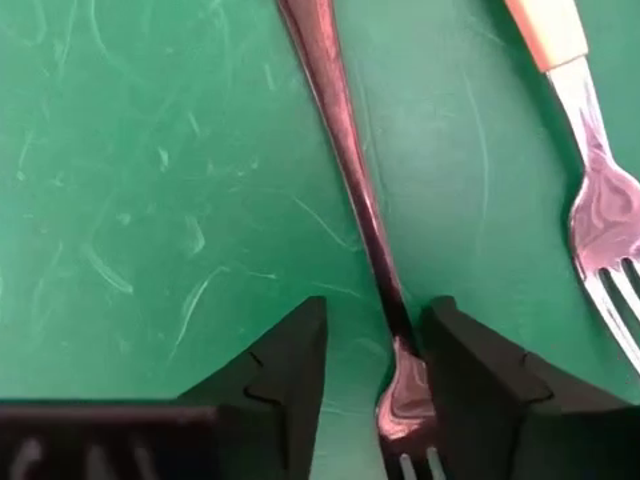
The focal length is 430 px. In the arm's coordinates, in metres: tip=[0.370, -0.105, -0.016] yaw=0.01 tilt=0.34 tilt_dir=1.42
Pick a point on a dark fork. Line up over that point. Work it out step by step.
Dark fork: at (359, 200)
Going straight down, the gripper lands at: (374, 315)
Error right in the image ≈ -0.006 m
Error up in the image ≈ 0.027 m
Image right, in the arm's axes = (cos(yaw), sin(yaw)) = (cos(0.01), sin(0.01)) = (1.000, 0.010)
Image up, in the arm's axes = (-sin(yaw), cos(yaw)) = (-0.010, 1.000)
Move = error right × image right + error up × image up = -0.006 × (1.000, 0.010) + 0.027 × (-0.010, 1.000) = (-0.006, 0.027) m
Goal = tip + move = (0.370, -0.105) + (-0.006, 0.027) = (0.364, -0.078) m
Length of the move = √((-0.006)² + 0.027²) = 0.028 m
Lined up to begin with (within 0.02 m)? 0.028 ≥ 0.02, so no
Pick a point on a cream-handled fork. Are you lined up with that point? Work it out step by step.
Cream-handled fork: at (594, 174)
Going straight down, the gripper lands at: (374, 315)
Error right in the image ≈ 0.045 m
Error up in the image ≈ 0.034 m
Image right, in the arm's axes = (cos(yaw), sin(yaw)) = (cos(0.01), sin(0.01)) = (1.000, 0.010)
Image up, in the arm's axes = (-sin(yaw), cos(yaw)) = (-0.010, 1.000)
Move = error right × image right + error up × image up = 0.045 × (1.000, 0.010) + 0.034 × (-0.010, 1.000) = (0.045, 0.034) m
Goal = tip + move = (0.370, -0.105) + (0.045, 0.034) = (0.415, -0.071) m
Length of the move = √(0.045² + 0.034²) = 0.056 m
Lined up (within 0.02 m)? 0.056 ≥ 0.02, so no
